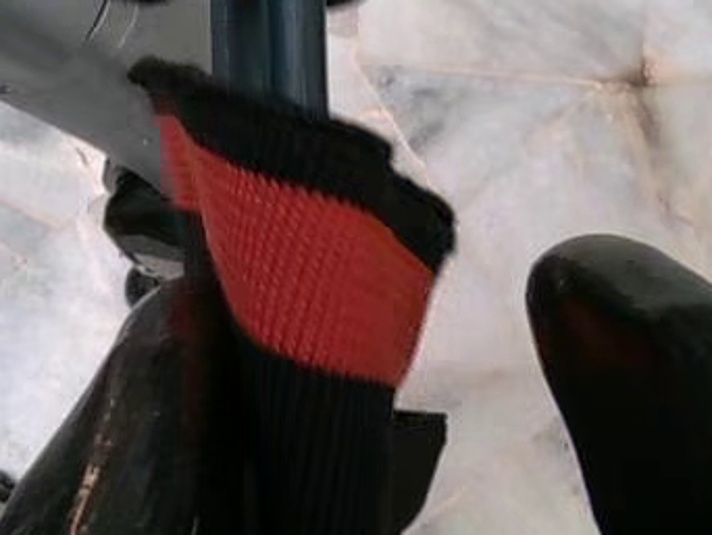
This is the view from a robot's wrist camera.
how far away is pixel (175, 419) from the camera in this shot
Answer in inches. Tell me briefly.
Pixel (175, 419) is at a depth of 2.6 in.

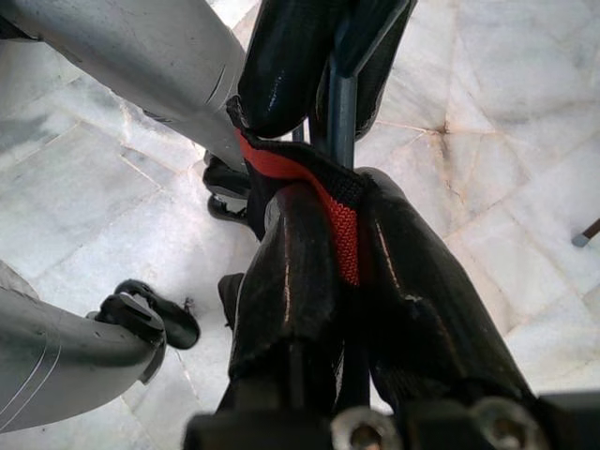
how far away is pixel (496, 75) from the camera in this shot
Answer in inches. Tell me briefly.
Pixel (496, 75) is at a depth of 36.9 in.

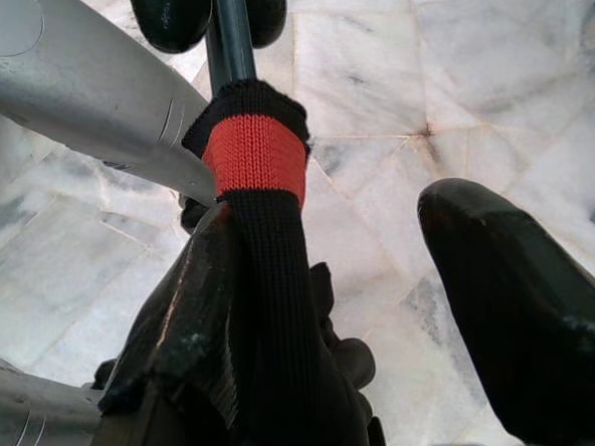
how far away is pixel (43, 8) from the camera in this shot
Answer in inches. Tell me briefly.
Pixel (43, 8) is at a depth of 8.7 in.

